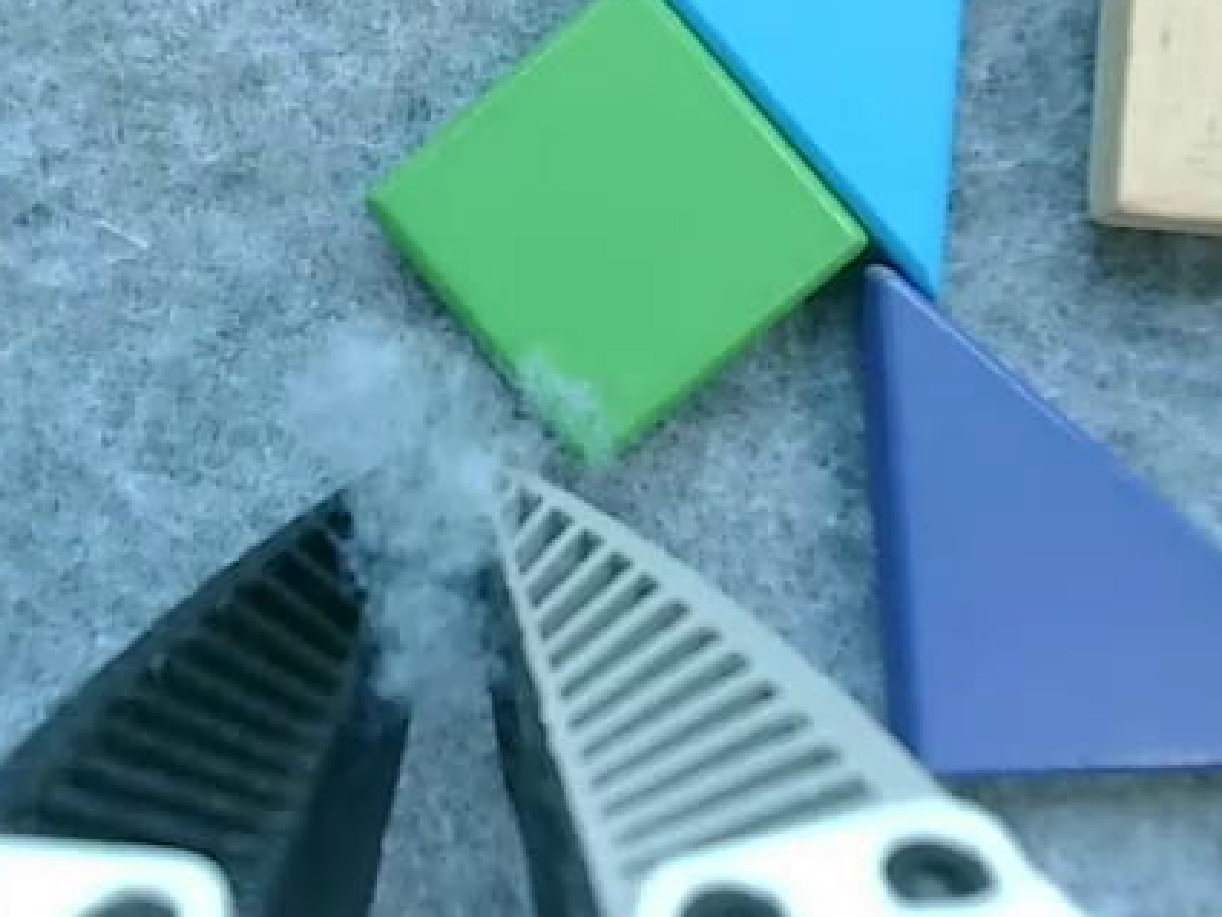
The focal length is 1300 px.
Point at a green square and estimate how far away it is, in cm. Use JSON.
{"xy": [613, 217], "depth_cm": 12.1}
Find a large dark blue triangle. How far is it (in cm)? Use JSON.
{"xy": [1073, 628], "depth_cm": 11.5}
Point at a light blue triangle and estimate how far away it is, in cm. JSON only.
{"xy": [838, 30], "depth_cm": 12.1}
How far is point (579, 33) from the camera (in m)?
0.12
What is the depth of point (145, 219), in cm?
13.4
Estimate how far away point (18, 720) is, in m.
0.13
